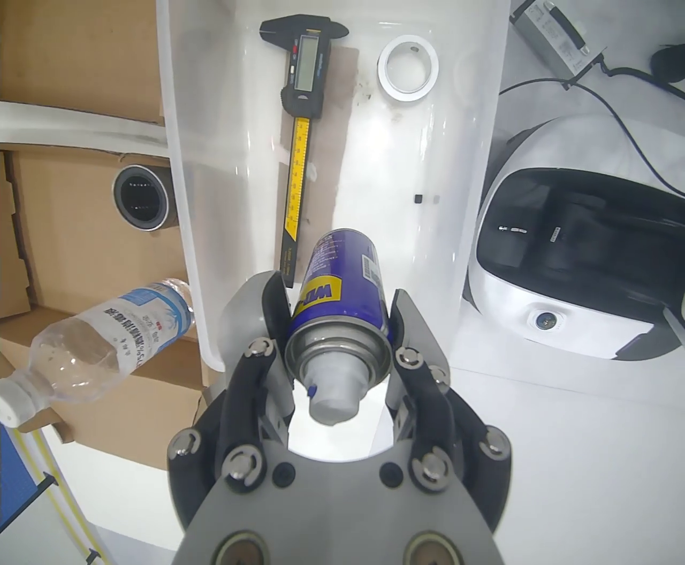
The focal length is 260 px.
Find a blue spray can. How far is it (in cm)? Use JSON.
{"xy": [343, 277], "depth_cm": 12.2}
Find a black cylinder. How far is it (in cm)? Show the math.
Pixel: (143, 198)
Opposite edges: (138, 164), (150, 231)
Size in pixels = sqrt((150 - 138)^2 + (231 - 164)^2) = 68 px
True size ≈ 5.1 cm
Depth = focal length * true size / size in pixels = 260 * 5.1 / 68 = 19.5 cm
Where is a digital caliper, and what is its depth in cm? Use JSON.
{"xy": [301, 133], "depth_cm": 22.4}
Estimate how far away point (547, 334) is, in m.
0.66
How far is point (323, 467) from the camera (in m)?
0.06
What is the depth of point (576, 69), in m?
0.66
